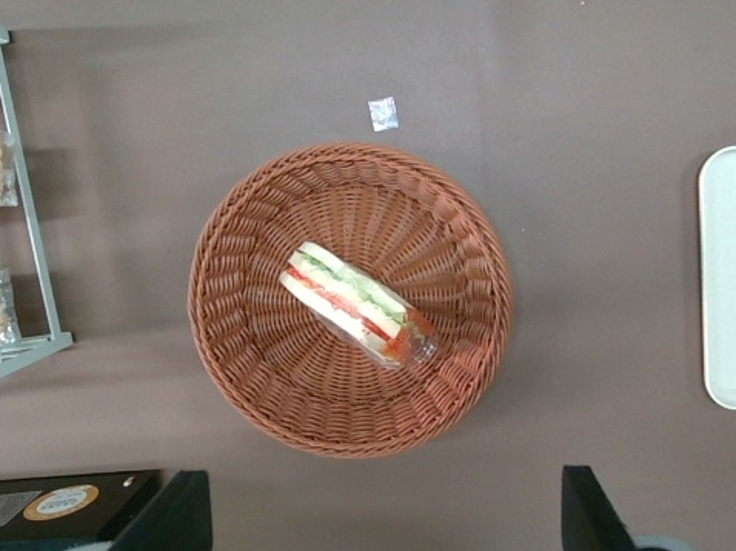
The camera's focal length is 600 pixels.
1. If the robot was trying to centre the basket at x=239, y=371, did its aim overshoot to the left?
no
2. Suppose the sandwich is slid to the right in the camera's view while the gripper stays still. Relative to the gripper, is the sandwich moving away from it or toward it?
toward it
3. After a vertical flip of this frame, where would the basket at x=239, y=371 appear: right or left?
left
